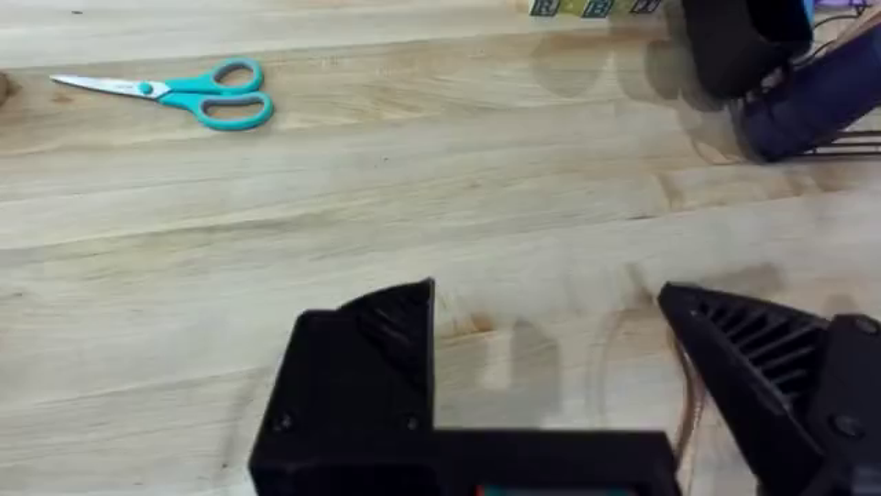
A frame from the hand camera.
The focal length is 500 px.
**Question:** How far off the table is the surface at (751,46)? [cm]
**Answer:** 11.5

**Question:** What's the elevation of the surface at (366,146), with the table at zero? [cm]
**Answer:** 0.0

